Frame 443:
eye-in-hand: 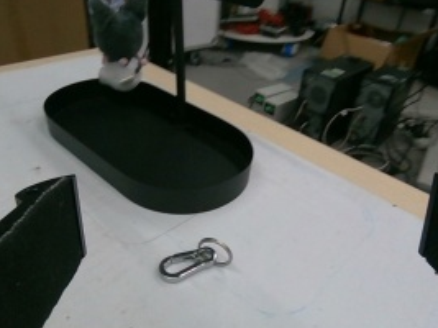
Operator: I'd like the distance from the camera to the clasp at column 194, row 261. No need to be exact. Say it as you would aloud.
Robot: Twenty-nine centimetres
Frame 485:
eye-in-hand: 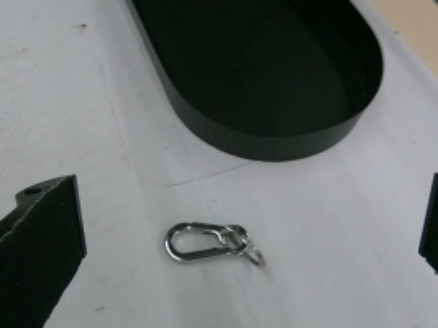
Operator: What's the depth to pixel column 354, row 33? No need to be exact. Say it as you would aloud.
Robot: Twenty-seven centimetres
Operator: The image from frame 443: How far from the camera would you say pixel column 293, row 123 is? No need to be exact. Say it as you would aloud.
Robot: One hundred seventy-three centimetres
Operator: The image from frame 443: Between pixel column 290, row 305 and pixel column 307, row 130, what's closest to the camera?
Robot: Pixel column 290, row 305
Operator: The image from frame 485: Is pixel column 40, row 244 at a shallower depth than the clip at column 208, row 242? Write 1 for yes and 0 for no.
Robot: 1
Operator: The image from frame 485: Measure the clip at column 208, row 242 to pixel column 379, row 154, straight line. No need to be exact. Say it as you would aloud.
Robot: Thirteen centimetres
